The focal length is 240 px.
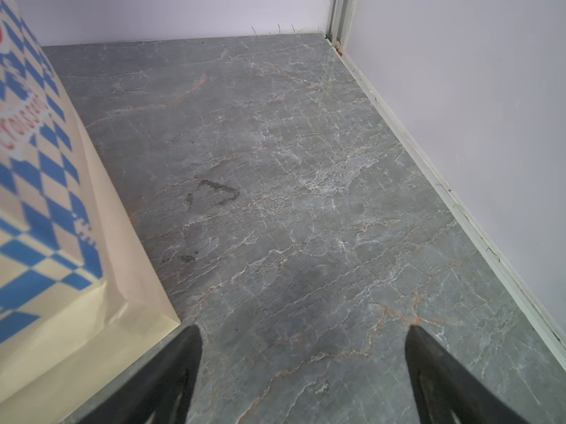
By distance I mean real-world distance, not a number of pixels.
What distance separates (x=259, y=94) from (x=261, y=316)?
265 millimetres

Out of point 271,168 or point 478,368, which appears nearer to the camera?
point 478,368

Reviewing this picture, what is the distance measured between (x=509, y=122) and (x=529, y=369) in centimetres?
21.4

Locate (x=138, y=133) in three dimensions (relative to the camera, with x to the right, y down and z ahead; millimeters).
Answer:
(-160, -83, 278)

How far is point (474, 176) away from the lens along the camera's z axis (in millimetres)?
273

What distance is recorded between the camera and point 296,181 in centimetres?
25.3

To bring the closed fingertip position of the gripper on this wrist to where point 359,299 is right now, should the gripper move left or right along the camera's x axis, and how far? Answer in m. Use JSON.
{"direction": "right", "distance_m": 0.057}

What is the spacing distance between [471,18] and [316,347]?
34.7cm

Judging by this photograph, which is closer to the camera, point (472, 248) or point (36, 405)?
point (36, 405)

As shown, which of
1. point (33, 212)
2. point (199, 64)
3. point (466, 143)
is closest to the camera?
point (33, 212)

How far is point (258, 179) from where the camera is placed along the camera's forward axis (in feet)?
0.828

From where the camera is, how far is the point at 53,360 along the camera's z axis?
109 millimetres

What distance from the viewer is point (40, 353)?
101 millimetres

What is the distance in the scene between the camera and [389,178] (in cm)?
25.9

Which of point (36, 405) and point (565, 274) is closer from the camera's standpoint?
point (36, 405)

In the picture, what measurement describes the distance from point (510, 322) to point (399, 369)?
0.110m

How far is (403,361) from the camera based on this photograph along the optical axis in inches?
6.83

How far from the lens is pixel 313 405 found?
0.161 metres

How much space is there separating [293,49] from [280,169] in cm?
24.7

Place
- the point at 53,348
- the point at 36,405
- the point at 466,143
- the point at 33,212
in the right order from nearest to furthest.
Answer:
the point at 33,212 → the point at 53,348 → the point at 36,405 → the point at 466,143

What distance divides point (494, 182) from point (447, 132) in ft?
0.268

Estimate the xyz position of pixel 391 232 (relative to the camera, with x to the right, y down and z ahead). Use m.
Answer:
(0.107, 0.018, 0.226)

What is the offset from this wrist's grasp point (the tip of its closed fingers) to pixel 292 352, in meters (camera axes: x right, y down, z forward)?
(0.000, 0.047, 0.080)

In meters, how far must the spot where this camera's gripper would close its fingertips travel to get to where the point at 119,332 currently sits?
0.097

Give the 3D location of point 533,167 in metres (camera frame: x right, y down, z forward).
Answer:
(0.249, -0.042, 0.215)

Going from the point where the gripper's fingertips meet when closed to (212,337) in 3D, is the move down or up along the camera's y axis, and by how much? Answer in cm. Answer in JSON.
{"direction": "down", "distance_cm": 3.7}

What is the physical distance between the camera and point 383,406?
0.527 ft
